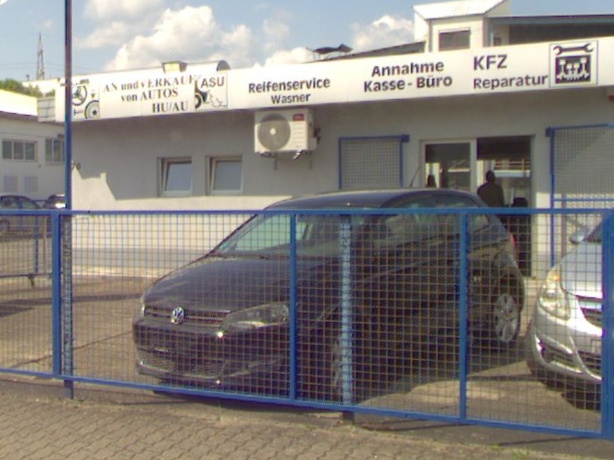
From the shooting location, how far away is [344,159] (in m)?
15.2

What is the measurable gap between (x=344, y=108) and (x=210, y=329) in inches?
386

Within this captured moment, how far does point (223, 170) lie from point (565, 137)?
213 inches

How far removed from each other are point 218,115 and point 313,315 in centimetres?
1076

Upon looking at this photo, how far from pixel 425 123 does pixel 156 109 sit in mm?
4362

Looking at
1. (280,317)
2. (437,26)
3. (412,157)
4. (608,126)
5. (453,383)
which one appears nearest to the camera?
(280,317)

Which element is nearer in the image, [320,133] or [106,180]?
[320,133]

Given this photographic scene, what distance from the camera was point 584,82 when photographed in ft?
43.9

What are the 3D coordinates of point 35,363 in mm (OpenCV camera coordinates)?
(-2398, 1155, 7822)

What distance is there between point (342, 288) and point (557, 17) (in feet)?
245

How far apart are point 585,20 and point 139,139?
214ft

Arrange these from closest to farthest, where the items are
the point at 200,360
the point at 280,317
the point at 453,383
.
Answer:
the point at 200,360, the point at 280,317, the point at 453,383

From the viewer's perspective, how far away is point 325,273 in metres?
5.55

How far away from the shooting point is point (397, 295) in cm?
532

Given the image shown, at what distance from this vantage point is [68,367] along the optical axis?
267 inches

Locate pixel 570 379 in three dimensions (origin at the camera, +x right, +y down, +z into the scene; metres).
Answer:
(1.59, 0.90, 6.25)

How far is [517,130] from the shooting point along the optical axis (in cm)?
1437

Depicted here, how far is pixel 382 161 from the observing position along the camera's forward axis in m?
15.0

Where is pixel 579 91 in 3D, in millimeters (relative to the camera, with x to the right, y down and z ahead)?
(3684, -1886, 13901)

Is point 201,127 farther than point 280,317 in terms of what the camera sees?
Yes

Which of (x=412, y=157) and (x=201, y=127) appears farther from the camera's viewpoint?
(x=201, y=127)

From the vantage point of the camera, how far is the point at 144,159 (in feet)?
53.6

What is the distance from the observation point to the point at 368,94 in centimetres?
1431
